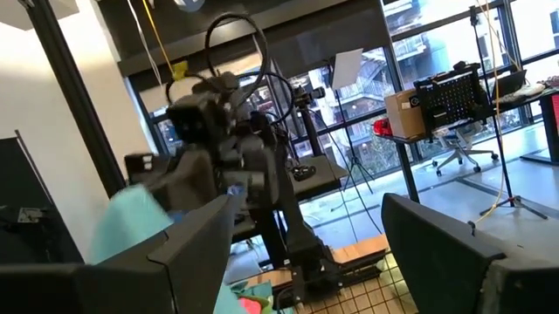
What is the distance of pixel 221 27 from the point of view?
327.1 cm

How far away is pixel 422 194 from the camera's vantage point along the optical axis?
2979 mm

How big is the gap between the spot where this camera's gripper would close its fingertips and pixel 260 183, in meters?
0.183

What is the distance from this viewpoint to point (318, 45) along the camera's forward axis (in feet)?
11.110

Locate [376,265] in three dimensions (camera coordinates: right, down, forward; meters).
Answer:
(0.231, 0.277, 0.715)

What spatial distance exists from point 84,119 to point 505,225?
8.378 feet

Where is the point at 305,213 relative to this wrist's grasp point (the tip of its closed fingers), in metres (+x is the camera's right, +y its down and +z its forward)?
(0.239, 0.676, 3.362)

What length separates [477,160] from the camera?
3.275 metres

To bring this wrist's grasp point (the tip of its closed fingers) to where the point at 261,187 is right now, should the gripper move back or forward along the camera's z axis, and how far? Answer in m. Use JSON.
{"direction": "forward", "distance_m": 0.180}

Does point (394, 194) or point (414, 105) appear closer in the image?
point (394, 194)

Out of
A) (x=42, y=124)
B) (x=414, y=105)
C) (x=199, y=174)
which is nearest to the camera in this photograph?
(x=199, y=174)

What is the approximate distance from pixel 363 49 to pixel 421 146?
1406 millimetres

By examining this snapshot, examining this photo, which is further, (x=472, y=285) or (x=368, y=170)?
(x=368, y=170)

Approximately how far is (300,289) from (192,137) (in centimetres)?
52.0

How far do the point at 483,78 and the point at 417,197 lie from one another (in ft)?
3.840

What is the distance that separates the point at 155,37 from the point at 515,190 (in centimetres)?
401.7

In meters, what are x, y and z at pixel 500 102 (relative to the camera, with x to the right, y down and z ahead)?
(1.719, -0.434, 2.237)

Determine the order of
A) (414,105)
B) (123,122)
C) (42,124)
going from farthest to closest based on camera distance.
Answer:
(123,122) → (42,124) → (414,105)

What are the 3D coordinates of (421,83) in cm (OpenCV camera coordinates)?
(104.1, -56.1, 214.7)

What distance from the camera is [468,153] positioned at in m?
3.331

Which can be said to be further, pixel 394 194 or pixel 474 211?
pixel 474 211

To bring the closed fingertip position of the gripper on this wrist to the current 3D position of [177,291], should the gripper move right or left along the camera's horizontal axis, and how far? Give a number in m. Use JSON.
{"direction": "left", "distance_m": 0.034}

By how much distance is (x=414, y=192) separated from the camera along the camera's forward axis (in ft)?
8.900

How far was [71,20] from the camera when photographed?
10.372ft

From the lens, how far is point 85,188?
3.031 m

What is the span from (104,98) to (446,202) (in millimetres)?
3891

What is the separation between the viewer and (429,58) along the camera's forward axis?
348.7 cm
